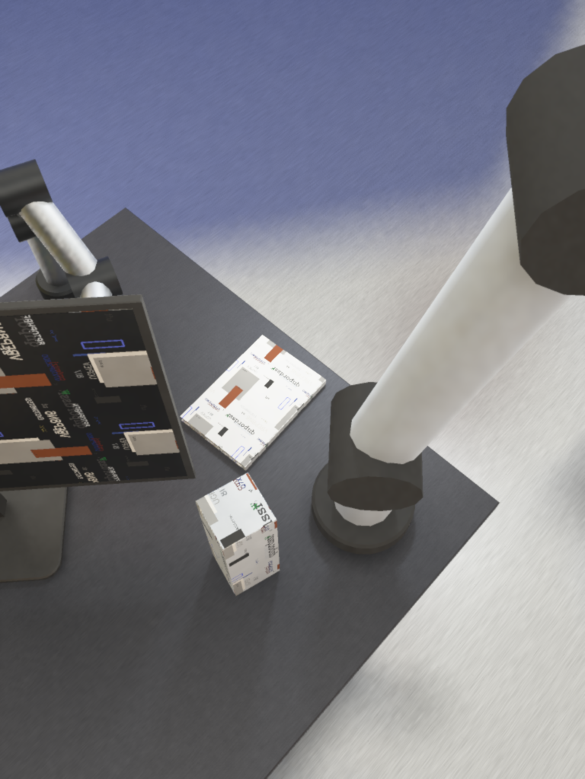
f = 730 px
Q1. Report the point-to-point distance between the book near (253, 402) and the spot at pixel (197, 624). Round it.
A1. about 33 cm

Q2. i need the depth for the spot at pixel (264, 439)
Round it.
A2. about 108 cm

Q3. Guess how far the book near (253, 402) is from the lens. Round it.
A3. about 111 cm

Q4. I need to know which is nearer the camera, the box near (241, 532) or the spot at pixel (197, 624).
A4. the box near (241, 532)

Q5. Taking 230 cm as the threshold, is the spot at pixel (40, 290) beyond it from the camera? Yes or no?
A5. no

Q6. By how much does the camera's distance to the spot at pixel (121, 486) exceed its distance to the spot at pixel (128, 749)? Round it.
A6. about 17 cm

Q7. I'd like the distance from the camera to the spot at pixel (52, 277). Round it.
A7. about 116 cm

